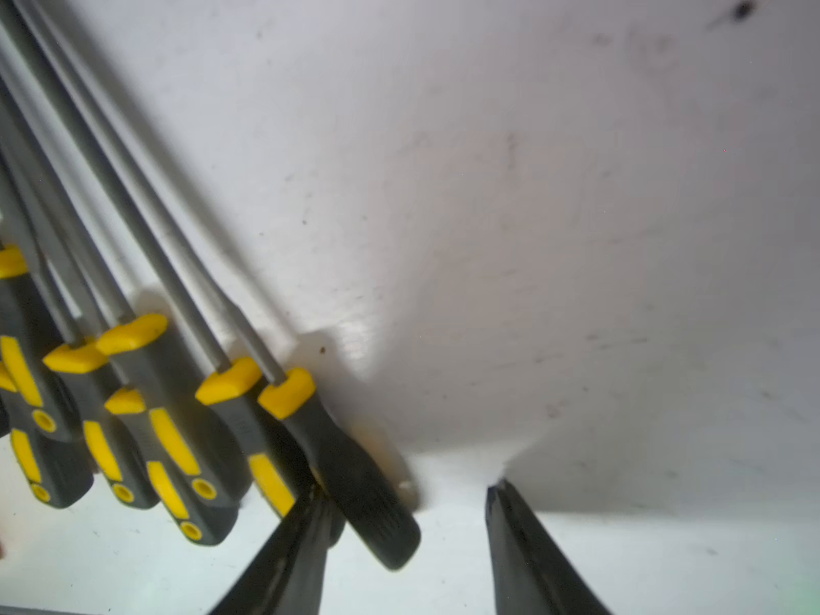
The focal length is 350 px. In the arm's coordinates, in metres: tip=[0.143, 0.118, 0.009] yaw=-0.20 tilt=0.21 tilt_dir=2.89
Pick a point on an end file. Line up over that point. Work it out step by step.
End file: pixel (335, 452)
Where the gripper would land: (409, 476)
Error right in the image ≈ -0.019 m
Error up in the image ≈ 0.013 m
Image right, in the arm's axes = (cos(yaw), sin(yaw)) = (cos(-0.20), sin(-0.20)) = (0.980, -0.199)
Image up, in the arm's axes = (-sin(yaw), cos(yaw)) = (0.199, 0.980)
Move = error right * image right + error up * image up = -0.019 * (0.980, -0.199) + 0.013 * (0.199, 0.980) = (-0.016, 0.017) m
Goal = tip + move = (0.143, 0.118) + (-0.016, 0.017) = (0.127, 0.135) m
Length of the move = sqrt((-0.016)^2 + 0.017^2) = 0.023 m
Lined up before moving (within 0.02 m)? 0.023 >= 0.02, so no
